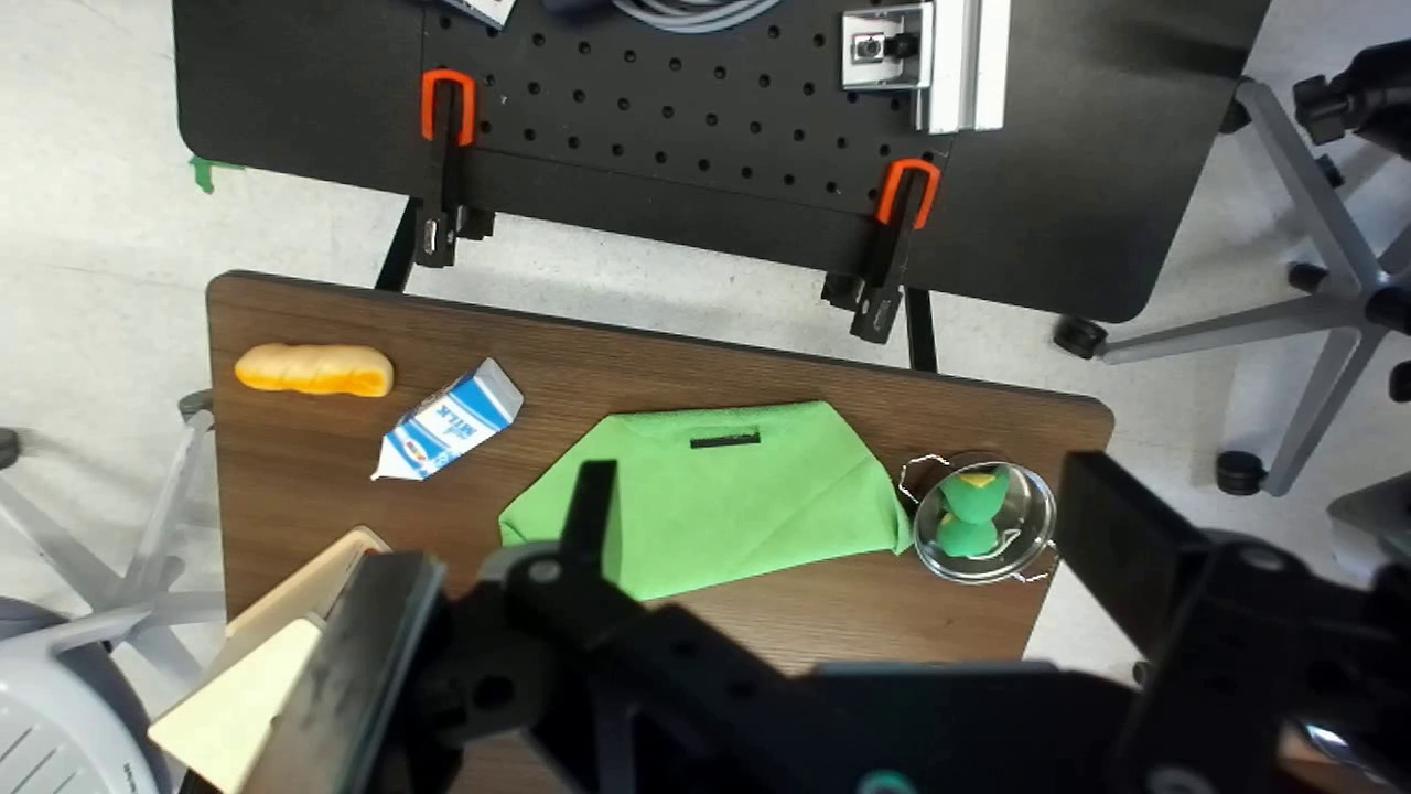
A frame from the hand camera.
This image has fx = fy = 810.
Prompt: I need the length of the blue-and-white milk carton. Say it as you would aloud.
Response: five inches

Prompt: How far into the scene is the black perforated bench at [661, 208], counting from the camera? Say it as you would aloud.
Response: twenty inches

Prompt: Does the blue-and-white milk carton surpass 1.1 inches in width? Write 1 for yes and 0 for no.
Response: 1

